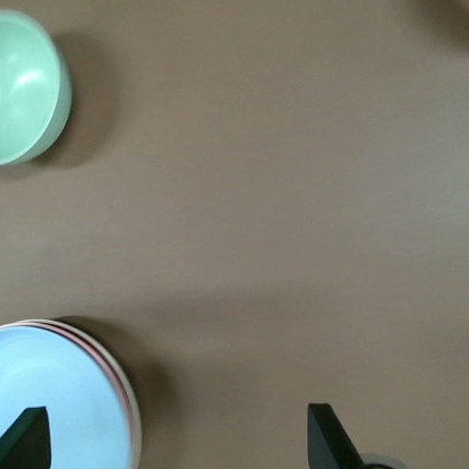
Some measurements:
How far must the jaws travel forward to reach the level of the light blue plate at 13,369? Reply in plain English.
Along the tool axis, the light blue plate at 13,369 sits beyond the tool tip by 0.231 m.
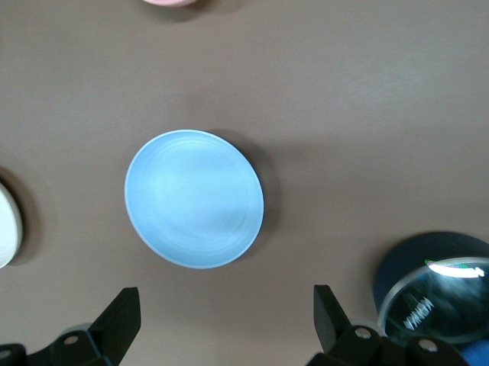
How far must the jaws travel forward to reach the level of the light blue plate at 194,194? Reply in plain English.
Along the tool axis, the light blue plate at 194,194 sits beyond the tool tip by 0.262 m.
